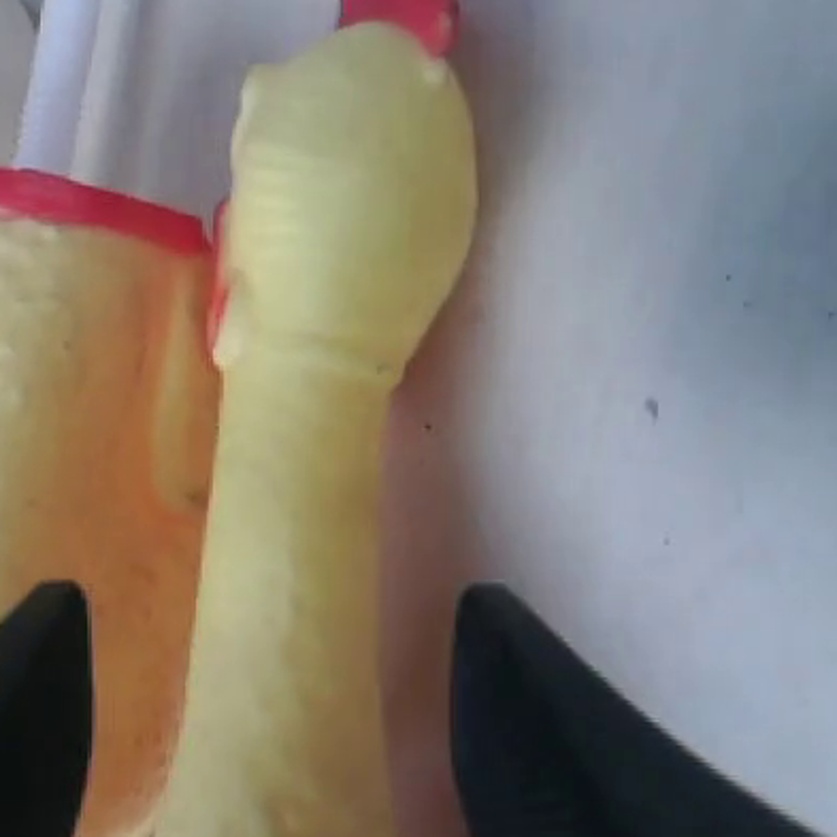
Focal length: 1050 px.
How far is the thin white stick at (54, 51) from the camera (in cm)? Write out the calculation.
Physical size ~ 1.2 cm
Edges: (34, 48), (90, 58)
Size in pixels = sqrt((90 - 34)**2 + (58 - 48)**2) = 57 px
Depth = focal length * physical size / size in pixels = 1050 * 1.2 / 57 = 22.1 cm
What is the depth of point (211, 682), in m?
0.147
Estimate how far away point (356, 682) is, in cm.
14.8
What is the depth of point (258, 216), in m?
0.159
